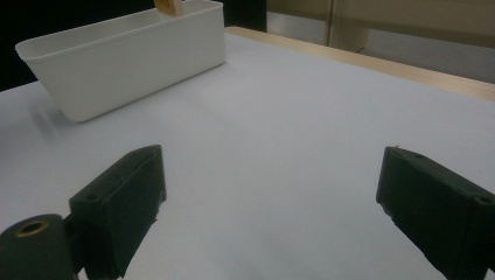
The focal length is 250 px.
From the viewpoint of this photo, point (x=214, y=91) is 381 millimeters away.
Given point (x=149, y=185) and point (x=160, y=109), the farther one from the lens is point (x=160, y=109).
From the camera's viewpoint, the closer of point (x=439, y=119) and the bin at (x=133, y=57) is point (x=439, y=119).
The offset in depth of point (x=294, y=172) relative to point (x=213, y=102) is -113 millimeters.
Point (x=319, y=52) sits 510 millimeters from the camera.
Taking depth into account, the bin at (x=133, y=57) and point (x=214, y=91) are 118 millimeters apart.
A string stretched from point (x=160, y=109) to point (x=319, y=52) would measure 337 millimeters.
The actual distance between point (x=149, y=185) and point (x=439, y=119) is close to 325 millimeters.
